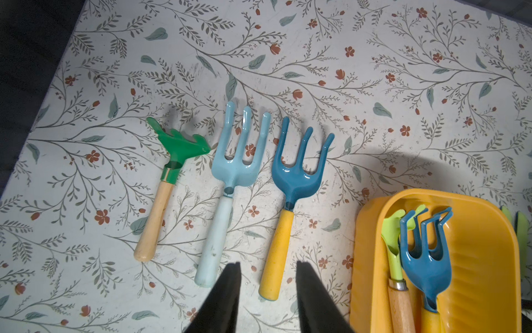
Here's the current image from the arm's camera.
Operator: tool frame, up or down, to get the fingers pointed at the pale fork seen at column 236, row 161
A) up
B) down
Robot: B
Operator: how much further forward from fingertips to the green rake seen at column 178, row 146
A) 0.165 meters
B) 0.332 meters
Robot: A
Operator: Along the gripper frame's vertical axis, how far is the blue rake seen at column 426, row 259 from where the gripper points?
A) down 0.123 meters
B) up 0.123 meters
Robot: A
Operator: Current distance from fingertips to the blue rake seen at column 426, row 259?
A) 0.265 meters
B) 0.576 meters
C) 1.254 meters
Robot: A
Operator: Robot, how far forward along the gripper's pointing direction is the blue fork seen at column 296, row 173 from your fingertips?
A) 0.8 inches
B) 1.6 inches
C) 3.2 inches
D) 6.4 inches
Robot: D
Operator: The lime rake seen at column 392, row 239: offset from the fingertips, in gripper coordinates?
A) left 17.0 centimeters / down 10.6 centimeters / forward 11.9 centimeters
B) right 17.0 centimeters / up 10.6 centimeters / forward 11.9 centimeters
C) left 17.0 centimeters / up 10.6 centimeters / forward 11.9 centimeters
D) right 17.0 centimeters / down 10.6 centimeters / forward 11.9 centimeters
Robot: D
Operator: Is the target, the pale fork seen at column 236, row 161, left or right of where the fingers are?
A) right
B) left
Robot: B
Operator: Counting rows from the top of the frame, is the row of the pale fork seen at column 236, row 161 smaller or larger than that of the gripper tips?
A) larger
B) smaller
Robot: B
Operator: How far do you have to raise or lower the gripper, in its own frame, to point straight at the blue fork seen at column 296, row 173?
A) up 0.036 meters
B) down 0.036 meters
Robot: B
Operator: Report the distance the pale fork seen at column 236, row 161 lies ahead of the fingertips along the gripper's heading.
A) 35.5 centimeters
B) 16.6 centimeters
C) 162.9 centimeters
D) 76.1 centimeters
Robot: B
